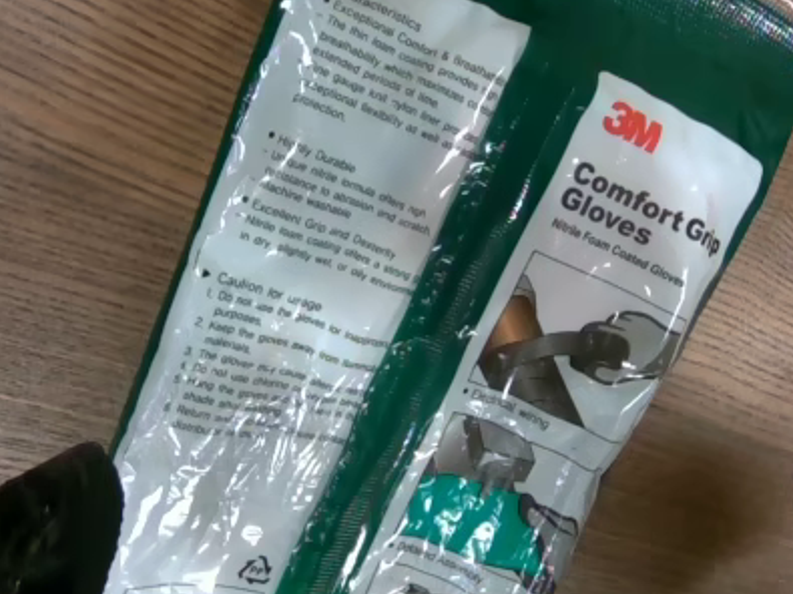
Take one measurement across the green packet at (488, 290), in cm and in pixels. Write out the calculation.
Real size ≈ 12.8 cm
Opposite edges: (206, 187), (674, 359)
Size in the image = sqrt((674 - 206)^2 + (359 - 187)^2) = 499 px
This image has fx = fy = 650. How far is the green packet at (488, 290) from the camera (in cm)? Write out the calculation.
Distance = focal length * real size / size in the image = 650 * 12.8 / 499 = 16.7 cm
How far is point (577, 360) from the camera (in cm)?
17.1
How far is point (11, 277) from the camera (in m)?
0.15
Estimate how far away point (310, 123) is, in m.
0.14
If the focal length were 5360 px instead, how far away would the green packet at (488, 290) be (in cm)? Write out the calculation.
Distance = focal length * real size / size in the image = 5360 * 12.8 / 499 = 137.5 cm
